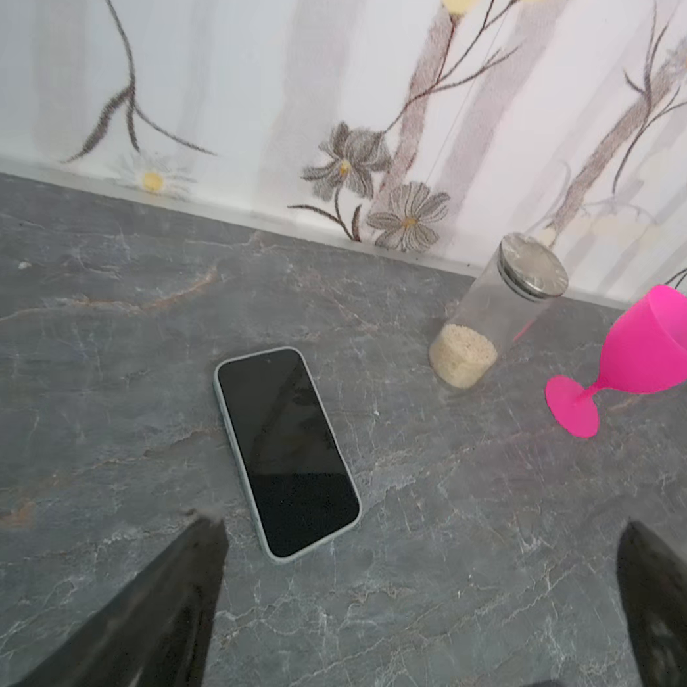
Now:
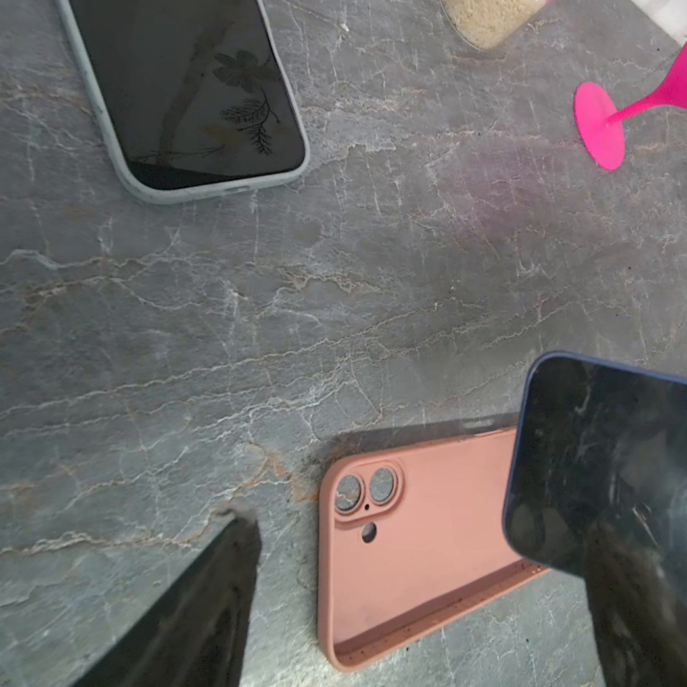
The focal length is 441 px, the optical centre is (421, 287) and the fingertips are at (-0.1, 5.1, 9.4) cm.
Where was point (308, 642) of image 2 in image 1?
out of view
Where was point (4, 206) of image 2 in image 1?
[213, 587]
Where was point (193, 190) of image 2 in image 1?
[300, 552]
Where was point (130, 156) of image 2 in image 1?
[268, 537]
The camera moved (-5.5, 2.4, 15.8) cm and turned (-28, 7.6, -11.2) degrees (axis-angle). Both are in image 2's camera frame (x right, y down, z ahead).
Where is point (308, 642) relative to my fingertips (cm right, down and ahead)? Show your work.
Same point in image 1: out of view, so can't triangulate
Depth by eye ≈ 17.2 cm
Right of the camera ≈ -4.5 cm
Down from the camera ≈ 13.0 cm
From the fingertips = (right, down, depth) - fingertips = (-4.5, 13.0, 17.2) - (-0.1, 5.1, 9.4) = (-4.4, 7.9, 7.8) cm
Would the fingertips close on that exact spot? no
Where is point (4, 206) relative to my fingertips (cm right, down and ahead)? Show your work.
Same point in image 1: (213, 587)
Lens distortion: small
Corrected for the turn = (213, 587) rotated by (28, -7.6, 11.2) degrees = (146, 302)
Shift in x = 146 - 4 = 142 px
Pixels from centre = 146 - 421 = -275 px
Depth = (focal length × move right - pixels from centre × move ahead) / shift = (441 × (-5.5) - (-275) × 15.8) / 142 = (-2425.5 - (-4345)) / 142 = 1919.5 / 142 = 13.5 cm
Right of the camera ≈ -12.8 cm
Down from the camera ≈ -2.3 cm
From the fingertips = (right, down, depth) - fingertips = (-12.8, -2.3, 13.5) - (-0.1, 5.1, 9.4) = (-12.7, -7.4, 4.1) cm
Would the fingertips close on that exact spot? no
